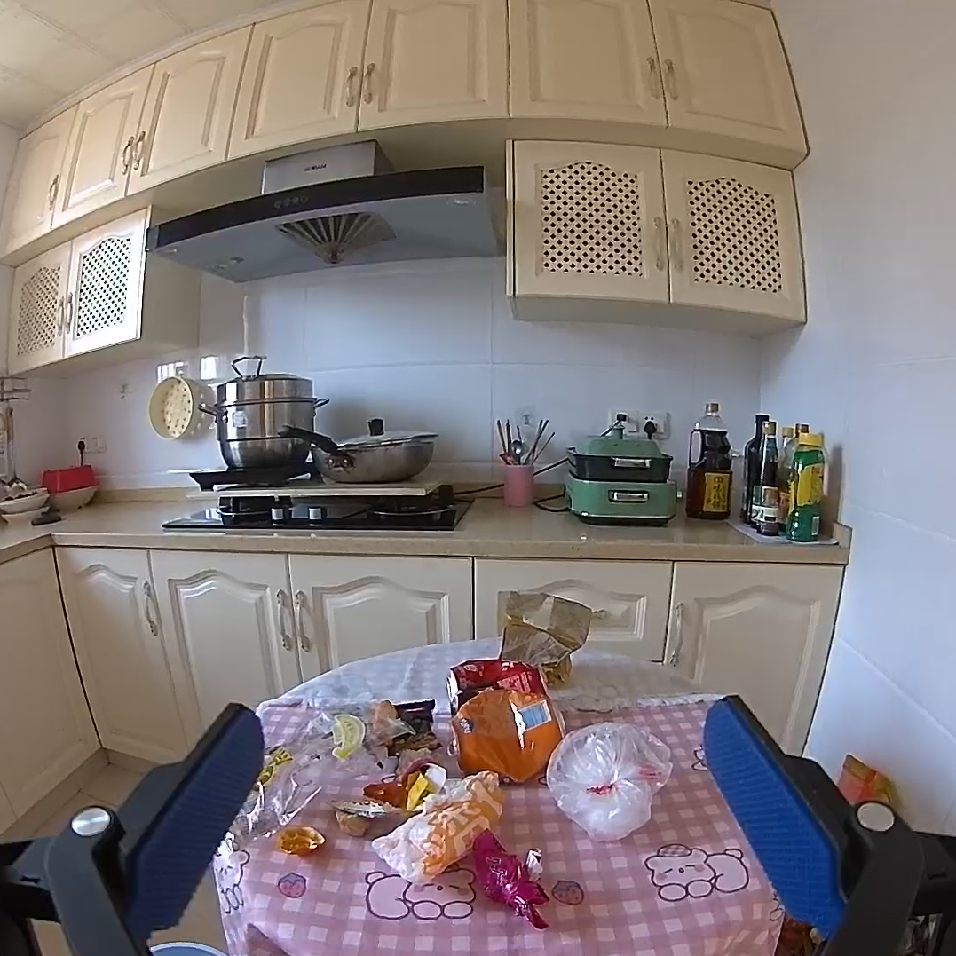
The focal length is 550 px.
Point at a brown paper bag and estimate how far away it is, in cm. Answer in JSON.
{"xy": [545, 627], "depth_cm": 58.9}
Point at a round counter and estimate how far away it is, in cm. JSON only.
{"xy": [659, 942], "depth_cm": 28.2}
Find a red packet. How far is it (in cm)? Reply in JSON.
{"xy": [494, 680], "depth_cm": 58.3}
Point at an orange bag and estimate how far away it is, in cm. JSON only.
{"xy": [505, 733], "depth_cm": 49.4}
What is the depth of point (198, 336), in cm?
162.5
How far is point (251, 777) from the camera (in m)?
0.101
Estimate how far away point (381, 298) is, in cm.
155.4
